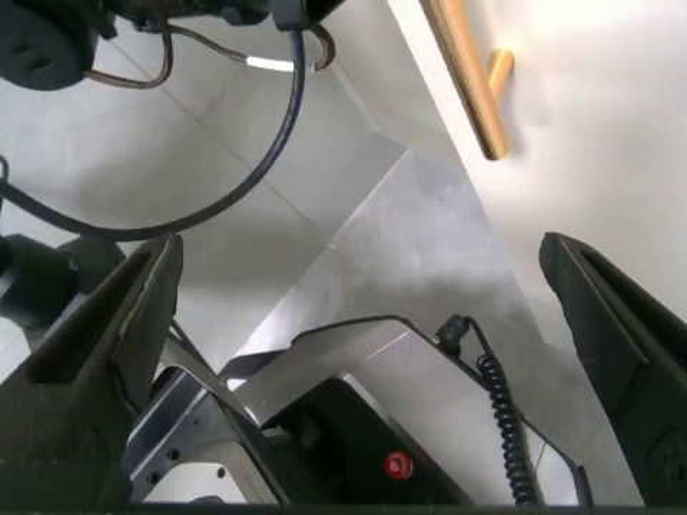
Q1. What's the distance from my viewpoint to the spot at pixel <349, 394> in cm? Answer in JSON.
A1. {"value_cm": 62.1}

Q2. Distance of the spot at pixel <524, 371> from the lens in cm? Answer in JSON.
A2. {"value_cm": 71.0}

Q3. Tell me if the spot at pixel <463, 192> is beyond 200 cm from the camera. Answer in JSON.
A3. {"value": false}

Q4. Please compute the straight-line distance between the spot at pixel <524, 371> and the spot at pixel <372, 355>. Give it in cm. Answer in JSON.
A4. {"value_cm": 24.6}

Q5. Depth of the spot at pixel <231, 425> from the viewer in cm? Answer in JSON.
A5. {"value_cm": 43.0}

